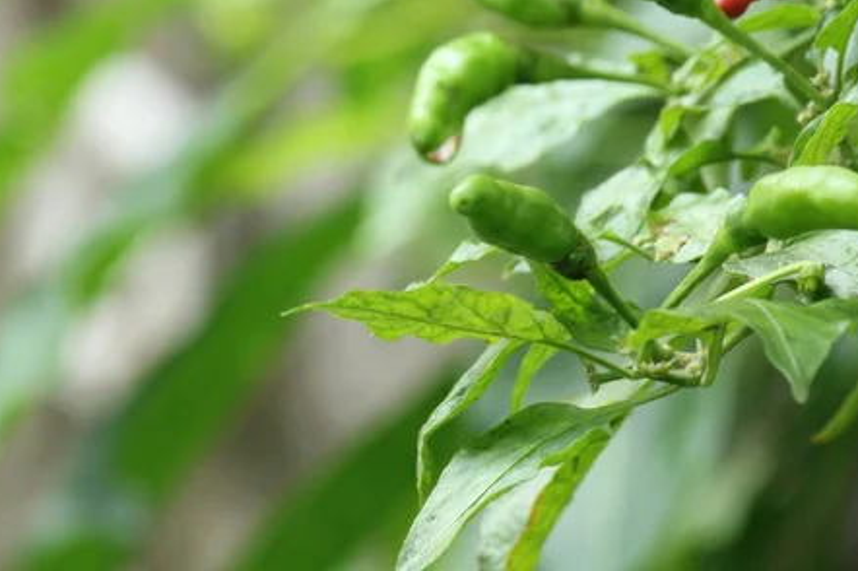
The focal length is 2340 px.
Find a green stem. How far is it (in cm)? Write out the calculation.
Position in the image: (763, 55)
Edges: (703, 10), (827, 103)
Span in the image = sqrt((827 - 703)^2 + (103 - 10)^2) = 155 px
True span: about 2.4 cm
Depth = focal length * true span / span in the image = 2340 * 2.4 / 155 = 36.2 cm
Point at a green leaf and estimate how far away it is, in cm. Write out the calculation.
Position in the image: (445, 315)
Edges: (294, 309), (565, 329)
Span in the image = sqrt((565 - 294)^2 + (329 - 309)^2) = 272 px
True span: about 3.9 cm
Depth = focal length * true span / span in the image = 2340 * 3.9 / 272 = 33.6 cm
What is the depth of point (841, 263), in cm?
32.6
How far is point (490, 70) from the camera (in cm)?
37.6
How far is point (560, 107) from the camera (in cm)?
42.0
